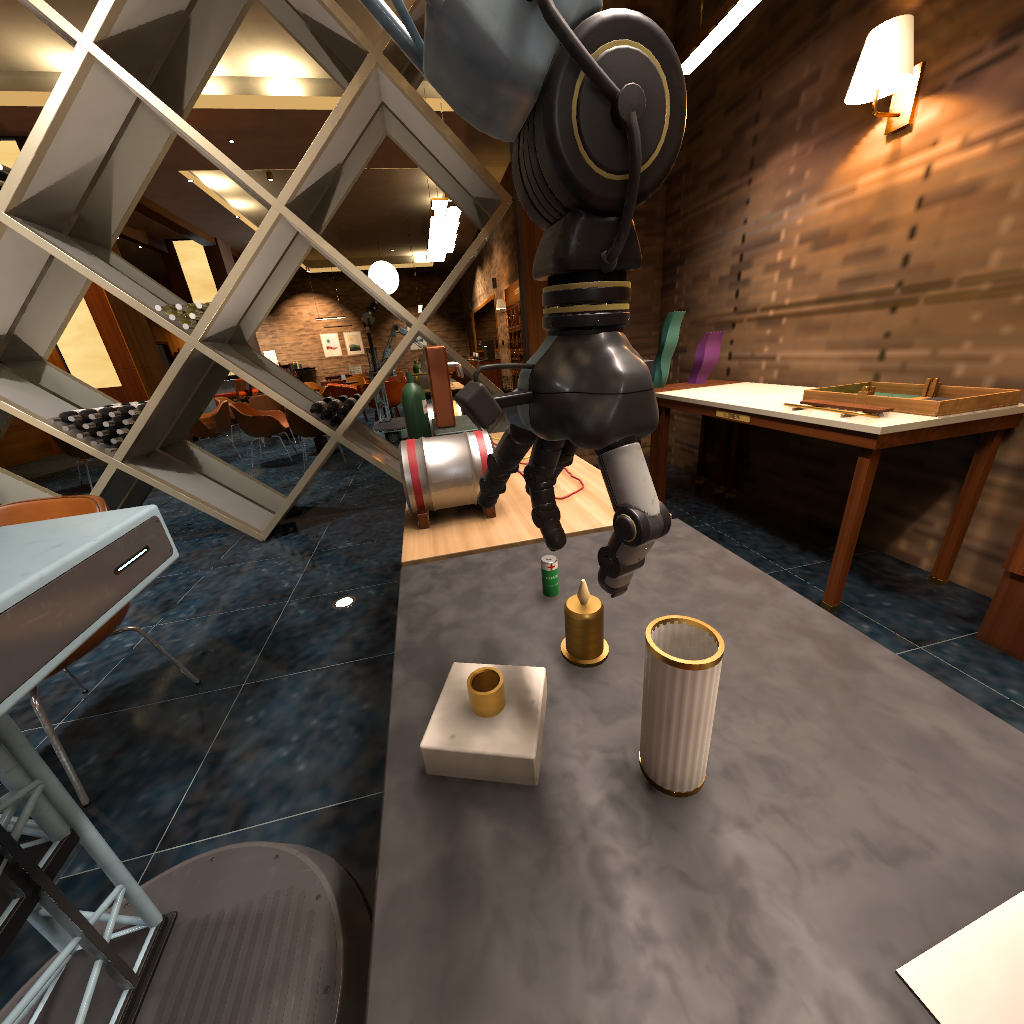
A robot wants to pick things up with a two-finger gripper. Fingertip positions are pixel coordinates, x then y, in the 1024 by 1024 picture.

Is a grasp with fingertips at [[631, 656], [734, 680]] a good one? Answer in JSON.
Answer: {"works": true}

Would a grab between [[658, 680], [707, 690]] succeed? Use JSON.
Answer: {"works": false, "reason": "too_narrow"}

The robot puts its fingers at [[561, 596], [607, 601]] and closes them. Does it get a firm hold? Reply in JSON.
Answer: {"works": true}

